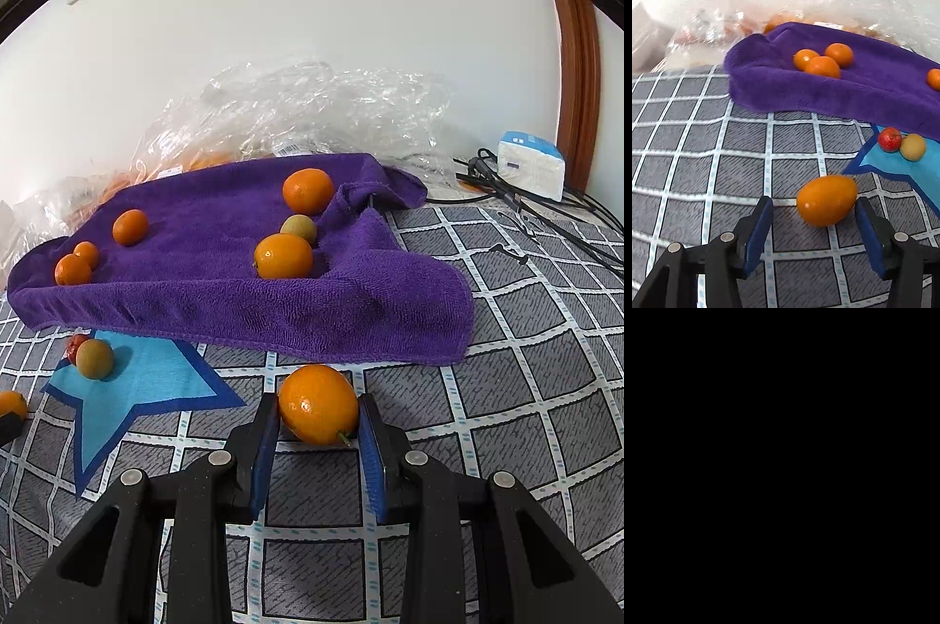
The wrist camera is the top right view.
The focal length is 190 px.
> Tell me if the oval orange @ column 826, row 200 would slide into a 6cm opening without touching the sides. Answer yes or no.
Yes
